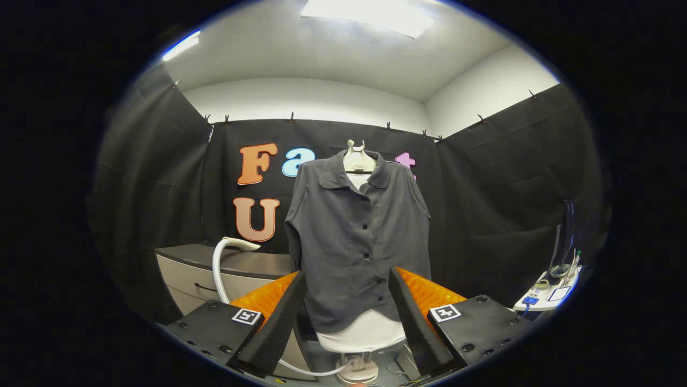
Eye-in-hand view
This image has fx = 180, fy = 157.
Estimate the true distance between the grey shirt @ 357,236 and point 370,251. In m, please.
Around 0.06 m
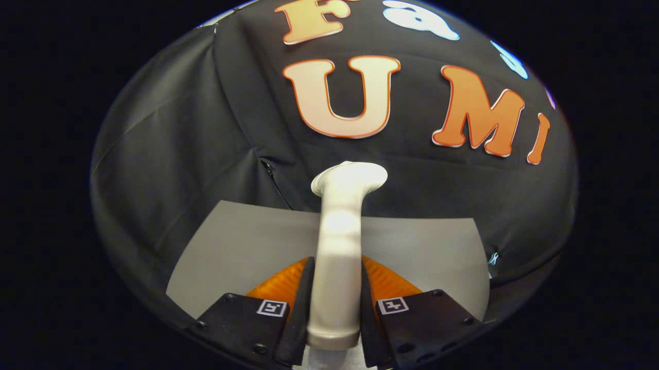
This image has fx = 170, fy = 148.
Estimate the true distance between point 417,178 and the small square marker @ 271,308. In m, please.
Around 0.61 m
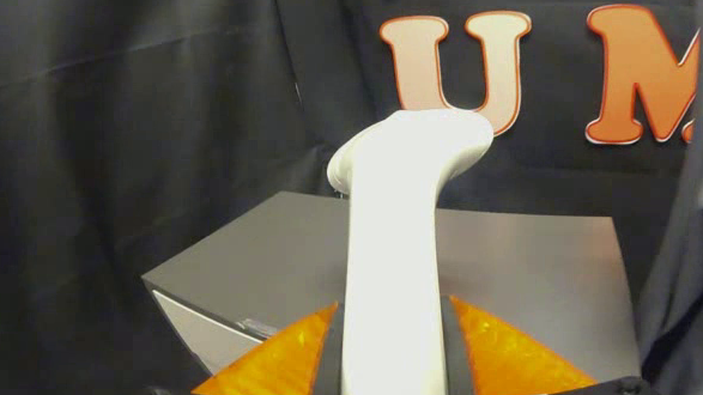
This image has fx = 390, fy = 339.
Estimate the true distance between the garment steamer @ 397,262 and the grey box @ 526,273. In m, please.
Around 0.29 m
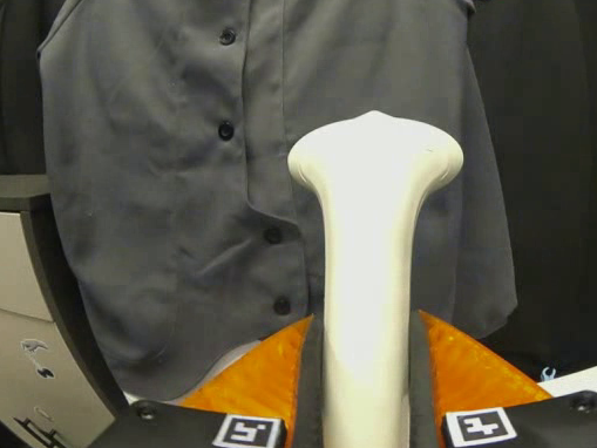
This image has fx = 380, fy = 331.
Estimate the true distance between the garment steamer @ 372,273 and the dark grey button-up shirt @ 214,110. In m, please.
Around 0.25 m
